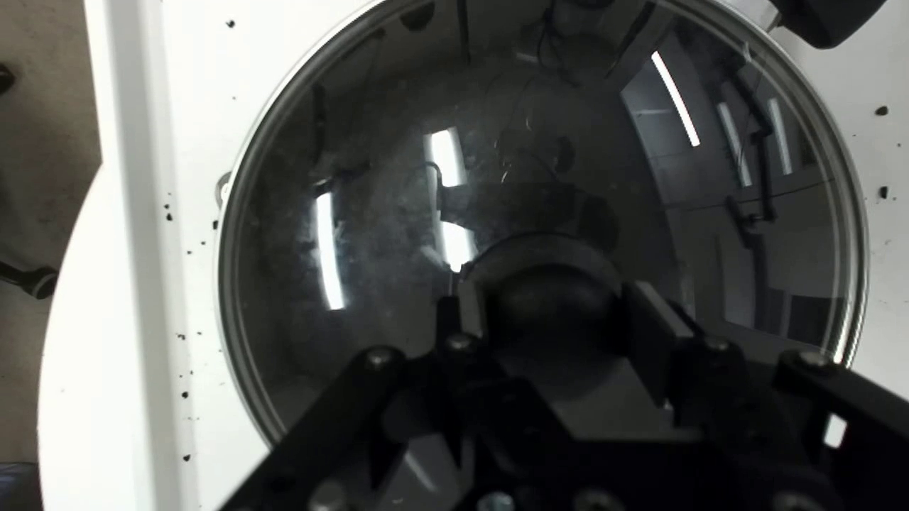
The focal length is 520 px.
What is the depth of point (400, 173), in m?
0.201
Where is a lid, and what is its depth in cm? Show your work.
Pixel: (611, 125)
Edge pixels: (222, 236), (843, 149)
Size in the image = sqrt((843 - 222)^2 + (236 - 149)^2) = 627 px
Physical size ≈ 23.9 cm
Distance = focal length * physical size / size in the image = 520 * 23.9 / 627 = 19.8 cm
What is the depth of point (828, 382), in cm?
11.0
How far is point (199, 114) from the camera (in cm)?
32.0
